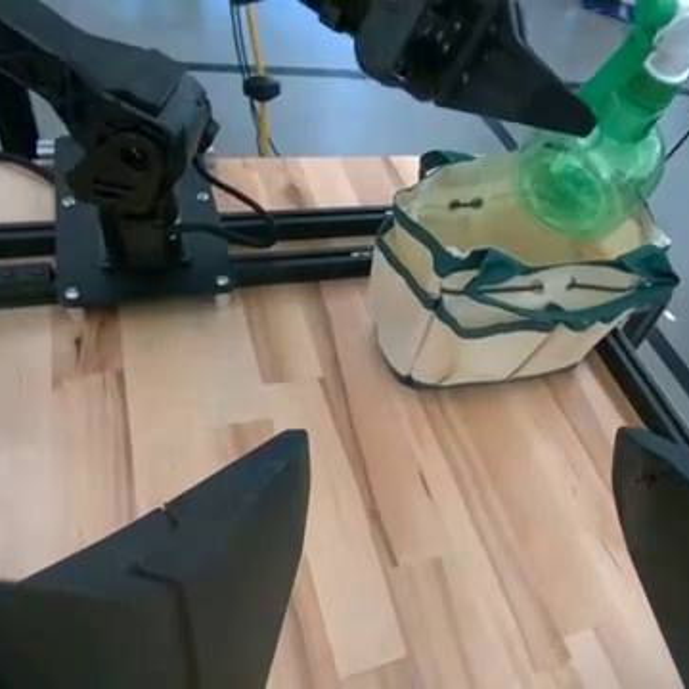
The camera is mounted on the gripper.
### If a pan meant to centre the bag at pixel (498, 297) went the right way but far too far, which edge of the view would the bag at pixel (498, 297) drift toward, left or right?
left

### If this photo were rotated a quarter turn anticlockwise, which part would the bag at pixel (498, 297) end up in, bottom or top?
top

